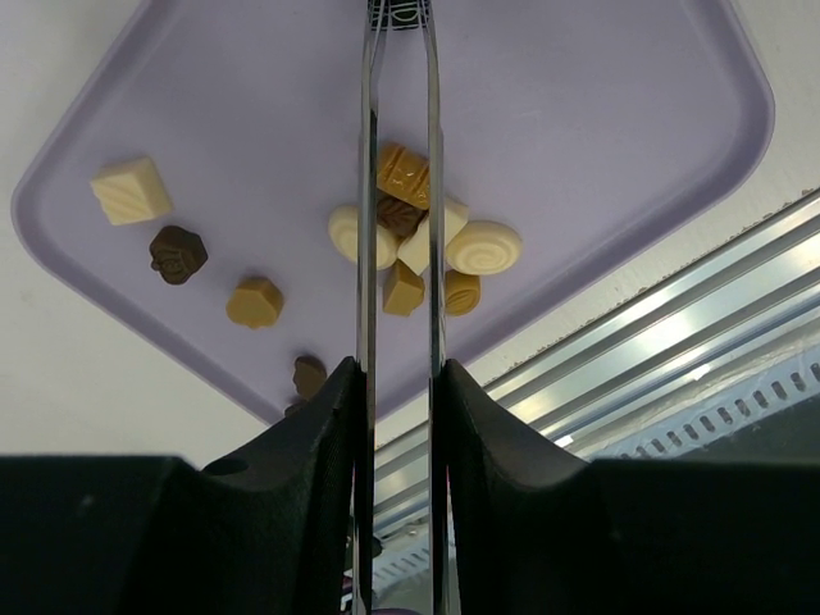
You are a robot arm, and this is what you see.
Scanning the photo bottom row first and moving up, which gets encountered later, the cream cube located at column 130, row 188 or the tan chocolate located at column 402, row 295? Answer in JSON. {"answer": "the cream cube"}
If your gaze crosses the photo side to side and lands on the cream cube located at column 130, row 188 later than the tan chocolate located at column 402, row 295, which edge is it heading toward, left or right? Answer in JSON. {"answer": "left"}
If this photo were printed on thin paper and held up to a light, would the tan chocolate located at column 402, row 295 look to the right or left of the cream cube located at column 130, row 188 when seen from the back? Answer in JSON. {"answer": "left"}
Reading the picture as a north-up map, is the tan chocolate located at column 402, row 295 further south than the cream cube located at column 130, row 188? Answer in JSON. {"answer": "yes"}
